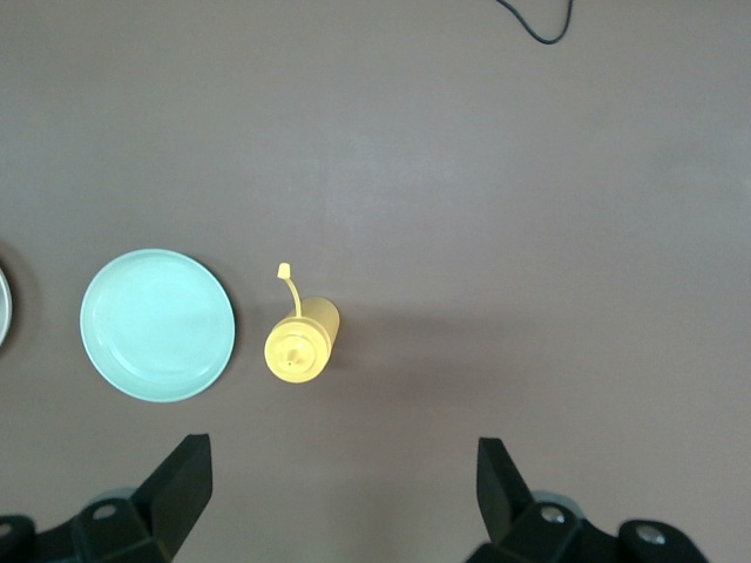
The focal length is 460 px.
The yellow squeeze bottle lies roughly 27.5 cm from the fingertips.
